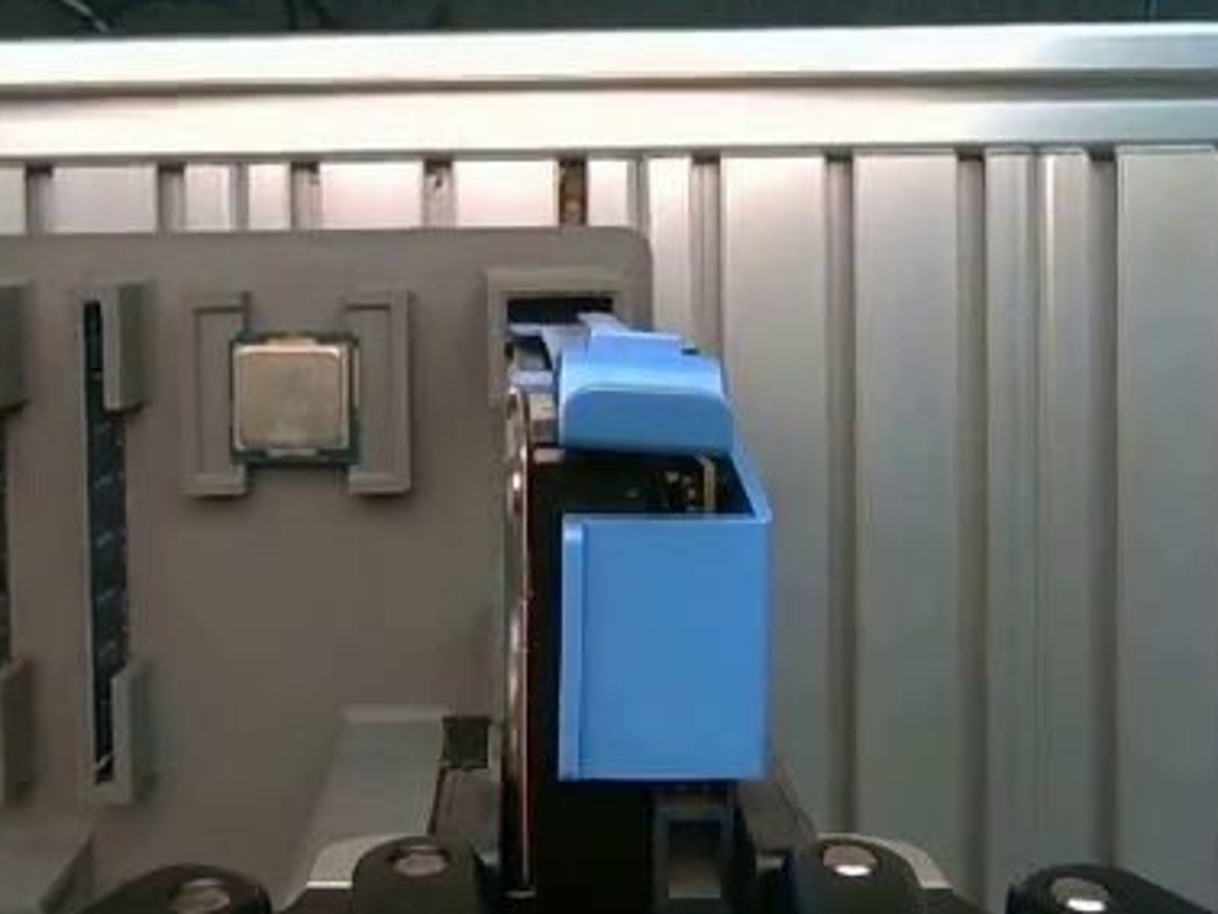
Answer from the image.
To fit around the small square silver processor chip, the fingers should spread 34 mm.
The depth of the small square silver processor chip is 362 mm.
